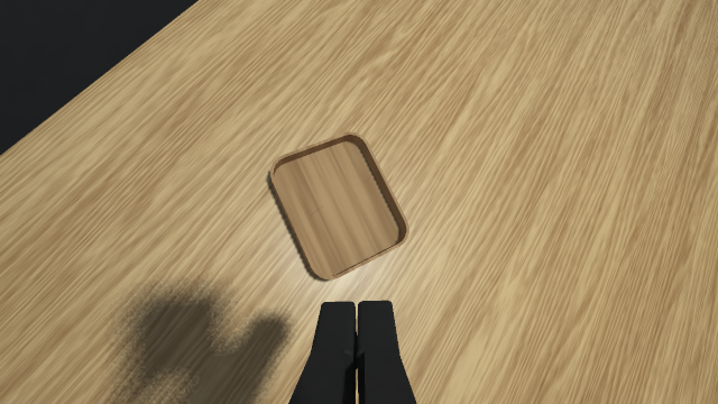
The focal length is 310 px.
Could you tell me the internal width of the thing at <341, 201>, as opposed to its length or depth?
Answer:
~7.2cm
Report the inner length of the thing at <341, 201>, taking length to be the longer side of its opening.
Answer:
~8.9cm
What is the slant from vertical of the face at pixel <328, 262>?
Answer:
~90°
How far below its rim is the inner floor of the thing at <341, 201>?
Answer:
~1.2cm
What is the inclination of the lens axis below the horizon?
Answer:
~71°
